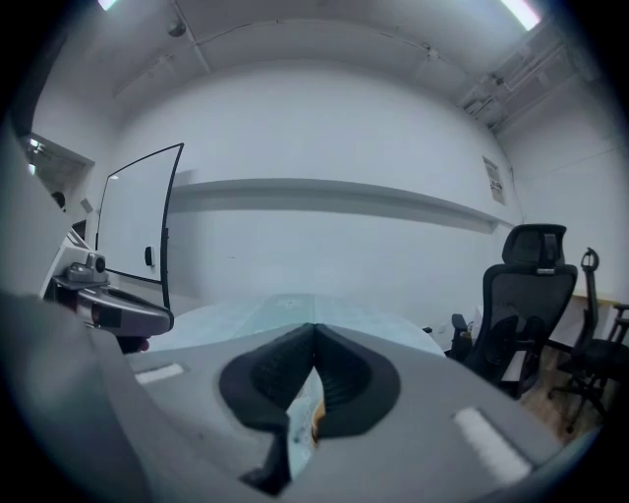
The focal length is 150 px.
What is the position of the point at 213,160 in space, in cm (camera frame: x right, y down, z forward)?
(-71.3, -63.0, 83.0)

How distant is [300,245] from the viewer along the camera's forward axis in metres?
1.012

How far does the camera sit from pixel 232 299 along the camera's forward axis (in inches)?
38.55

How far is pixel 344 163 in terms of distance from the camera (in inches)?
34.72

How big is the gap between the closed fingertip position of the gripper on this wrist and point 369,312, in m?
0.697

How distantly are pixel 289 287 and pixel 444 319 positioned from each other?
1.464m

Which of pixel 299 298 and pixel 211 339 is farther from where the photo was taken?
pixel 299 298

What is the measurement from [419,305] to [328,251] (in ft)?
2.936

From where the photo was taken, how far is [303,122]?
0.877m

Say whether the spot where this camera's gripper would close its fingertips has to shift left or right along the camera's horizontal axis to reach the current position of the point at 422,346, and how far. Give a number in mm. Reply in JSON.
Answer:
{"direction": "right", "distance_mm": 358}

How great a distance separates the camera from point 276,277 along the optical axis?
999 millimetres

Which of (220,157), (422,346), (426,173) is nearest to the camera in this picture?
(422,346)

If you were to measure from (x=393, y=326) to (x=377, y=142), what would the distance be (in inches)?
46.50

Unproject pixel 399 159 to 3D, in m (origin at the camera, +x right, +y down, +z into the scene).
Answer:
(0.628, -0.671, 0.912)

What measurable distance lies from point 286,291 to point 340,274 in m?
0.396

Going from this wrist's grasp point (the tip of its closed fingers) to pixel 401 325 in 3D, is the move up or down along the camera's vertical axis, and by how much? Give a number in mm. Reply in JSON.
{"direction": "down", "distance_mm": 265}

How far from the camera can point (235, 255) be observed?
3.236 ft

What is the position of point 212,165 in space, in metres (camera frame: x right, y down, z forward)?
(-0.712, -0.589, 0.829)

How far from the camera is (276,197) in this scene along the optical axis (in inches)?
39.68

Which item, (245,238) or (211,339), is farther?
(245,238)

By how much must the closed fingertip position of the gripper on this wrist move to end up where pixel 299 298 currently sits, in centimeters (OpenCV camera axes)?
(-9.2, 25.3, 80.2)

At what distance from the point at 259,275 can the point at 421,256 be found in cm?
126.1

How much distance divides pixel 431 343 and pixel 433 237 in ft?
3.385

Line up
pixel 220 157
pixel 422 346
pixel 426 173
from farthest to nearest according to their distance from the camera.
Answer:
pixel 426 173, pixel 220 157, pixel 422 346

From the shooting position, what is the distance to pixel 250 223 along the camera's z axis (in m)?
0.995

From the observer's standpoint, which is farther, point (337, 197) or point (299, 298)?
point (337, 197)

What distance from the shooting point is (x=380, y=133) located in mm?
914
